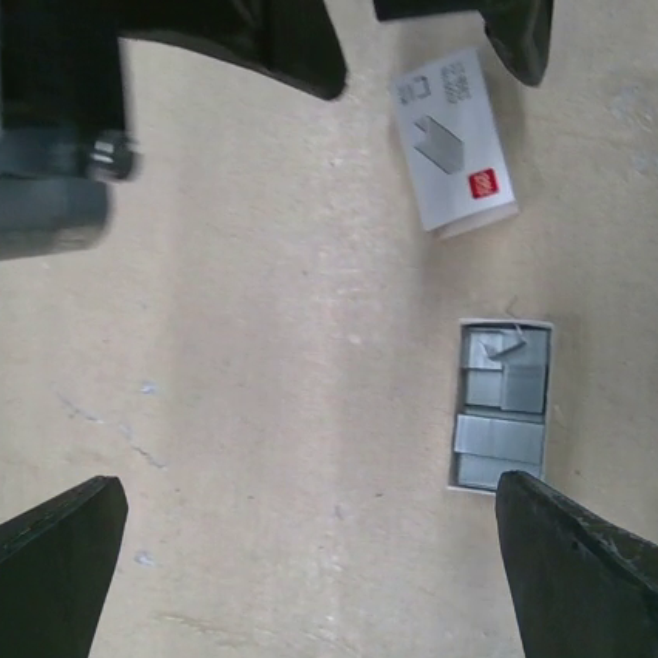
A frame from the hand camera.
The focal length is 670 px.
From the hand's current position, the small white box seen at (442, 99) is to the right.
The forward distance from the fingertips along the tool axis to the small white box seen at (442, 99) is 5.1 inches.
